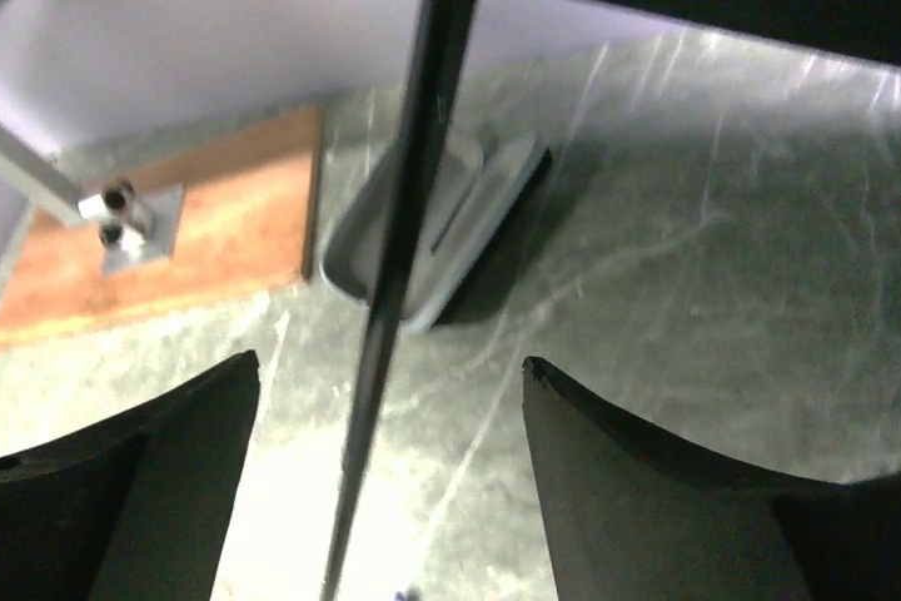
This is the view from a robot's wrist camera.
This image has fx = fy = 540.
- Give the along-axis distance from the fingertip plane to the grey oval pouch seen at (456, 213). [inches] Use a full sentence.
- The approach-axis offset between the TCP and the grey oval pouch seen at (456, 213) is 10.6 inches.
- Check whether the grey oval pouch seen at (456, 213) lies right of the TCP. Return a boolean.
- True
